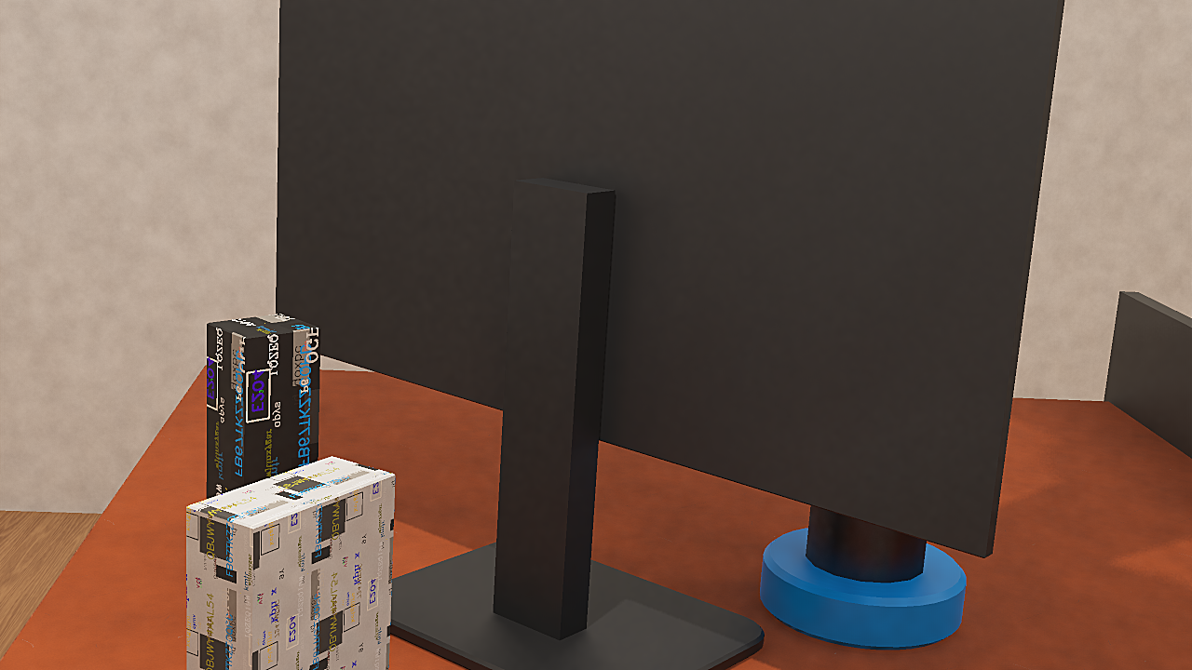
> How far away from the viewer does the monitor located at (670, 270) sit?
~845 mm
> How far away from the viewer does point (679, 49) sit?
~821 mm
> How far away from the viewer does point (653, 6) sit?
~828 mm
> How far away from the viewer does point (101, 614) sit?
~923 mm
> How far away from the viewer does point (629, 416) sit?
~879 mm
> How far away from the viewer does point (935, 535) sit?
~762 mm
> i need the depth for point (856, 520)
~952 mm
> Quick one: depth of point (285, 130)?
~1041 mm
